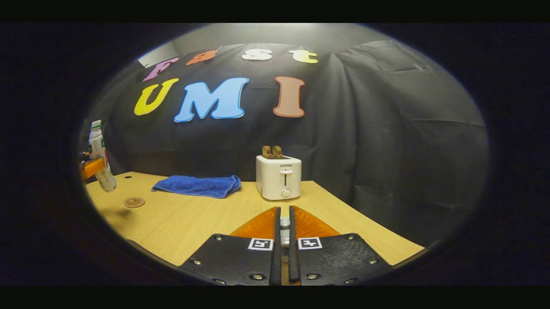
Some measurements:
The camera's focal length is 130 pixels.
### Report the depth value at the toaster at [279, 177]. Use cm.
34.2 centimetres or so.

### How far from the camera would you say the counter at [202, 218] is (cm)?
22.5 centimetres.

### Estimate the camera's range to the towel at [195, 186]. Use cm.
36.6 centimetres from the camera.

